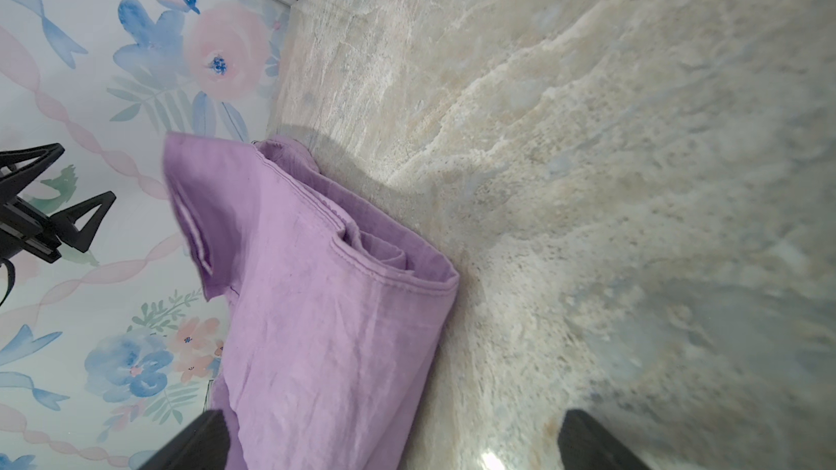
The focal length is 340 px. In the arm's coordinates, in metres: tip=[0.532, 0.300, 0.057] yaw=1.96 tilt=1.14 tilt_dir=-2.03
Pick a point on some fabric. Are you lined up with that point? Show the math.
Fabric: pixel (339, 289)
Where the gripper would land if lowered vertically: (505, 413)
Offset right in the image ≈ -0.056 m
Offset up in the image ≈ 0.042 m
Image right, in the arm's axes = (cos(yaw), sin(yaw)) = (cos(1.96), sin(1.96)) = (-0.379, 0.925)
Image up, in the arm's axes = (-sin(yaw), cos(yaw)) = (-0.925, -0.379)
Move = offset right × image right + offset up × image up = -0.056 × (-0.379, 0.925) + 0.042 × (-0.925, -0.379) = (-0.018, -0.068) m
Target = tip + move = (0.532, 0.300) + (-0.018, -0.068) = (0.514, 0.232) m
Length of the move = √((-0.018)² + (-0.068)²) = 0.070 m
Lined up (within 0.02 m)? 0.070 ≥ 0.02, so no
